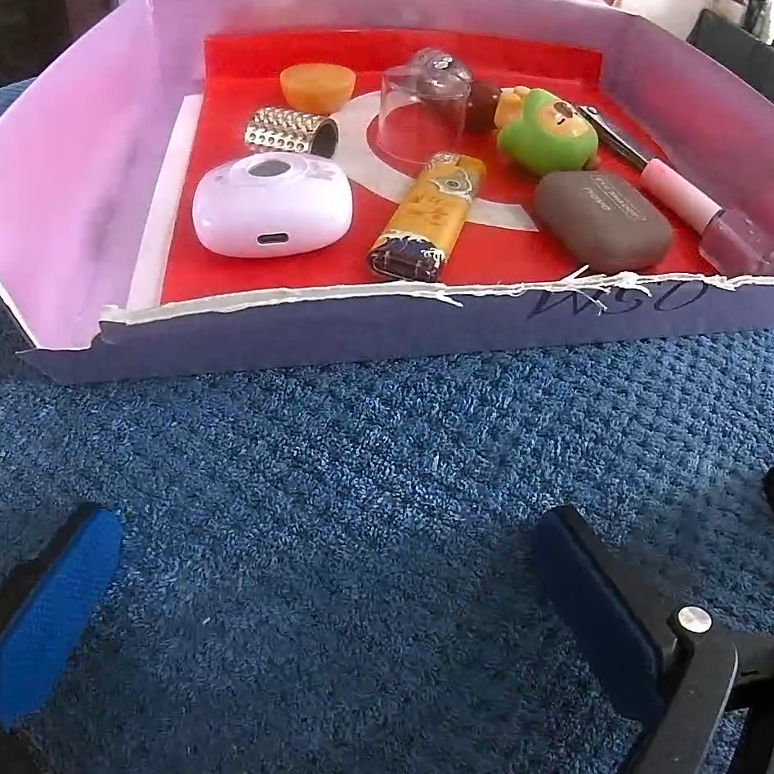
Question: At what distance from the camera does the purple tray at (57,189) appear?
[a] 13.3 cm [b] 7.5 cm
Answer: [a] 13.3 cm

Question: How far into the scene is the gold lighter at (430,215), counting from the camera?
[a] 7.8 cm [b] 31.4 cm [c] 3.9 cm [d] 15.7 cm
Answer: [d] 15.7 cm

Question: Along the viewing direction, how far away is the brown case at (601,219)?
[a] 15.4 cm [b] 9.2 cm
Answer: [a] 15.4 cm

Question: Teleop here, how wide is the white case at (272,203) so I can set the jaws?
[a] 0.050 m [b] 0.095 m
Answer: [a] 0.050 m

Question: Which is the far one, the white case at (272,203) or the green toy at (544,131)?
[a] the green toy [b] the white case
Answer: [a] the green toy

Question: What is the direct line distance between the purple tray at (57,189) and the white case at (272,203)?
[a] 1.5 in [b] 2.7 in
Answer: [b] 2.7 in

